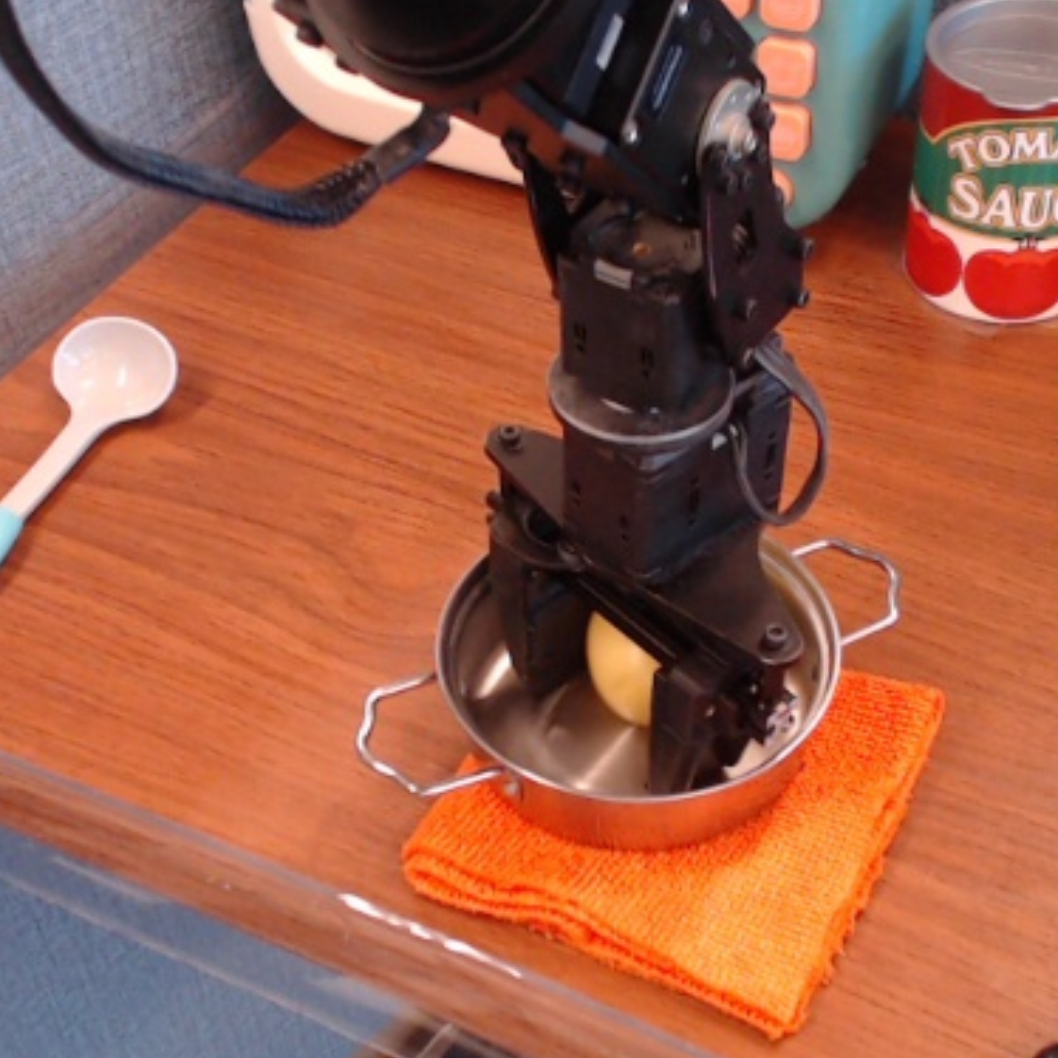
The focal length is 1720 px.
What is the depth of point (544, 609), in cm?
43.5
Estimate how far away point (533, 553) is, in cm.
42.0
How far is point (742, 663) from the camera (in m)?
0.385
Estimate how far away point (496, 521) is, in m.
0.423
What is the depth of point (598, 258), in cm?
33.9
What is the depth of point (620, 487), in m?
0.372
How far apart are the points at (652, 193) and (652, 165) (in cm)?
0.7
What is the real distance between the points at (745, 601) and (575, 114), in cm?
13.5
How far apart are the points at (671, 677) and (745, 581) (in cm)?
2.7
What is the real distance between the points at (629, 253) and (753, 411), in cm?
5.4
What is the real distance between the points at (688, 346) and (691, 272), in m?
0.017
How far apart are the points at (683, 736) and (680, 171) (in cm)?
14.0
